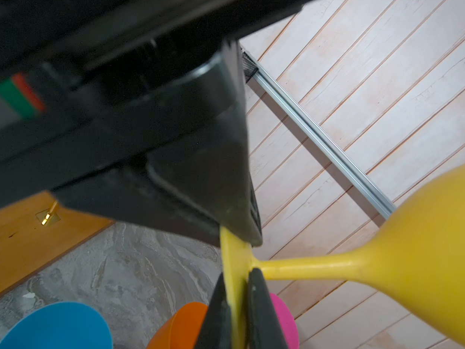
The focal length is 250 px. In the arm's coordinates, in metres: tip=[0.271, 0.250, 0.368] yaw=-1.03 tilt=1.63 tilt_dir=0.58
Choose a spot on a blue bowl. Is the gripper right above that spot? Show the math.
Blue bowl: pixel (60, 337)
Going straight down, the gripper lands: below the picture
Gap right in the picture ≈ -0.022 m
Gap up in the picture ≈ 0.081 m
Picture right, in the arm's axes = (cos(yaw), sin(yaw)) = (cos(-1.03), sin(-1.03)) = (0.515, -0.857)
Picture up, in the arm's axes = (-sin(yaw), cos(yaw)) = (0.857, 0.515)
Move = gap right × picture right + gap up × picture up = -0.022 × (0.515, -0.857) + 0.081 × (0.857, 0.515) = (0.058, 0.061) m
Target = tip + move = (0.271, 0.250) + (0.058, 0.061) = (0.329, 0.311) m
Length of the move = √(0.058² + 0.061²) = 0.084 m
Lined up (within 0.02 m)? 0.084 ≥ 0.02, so no
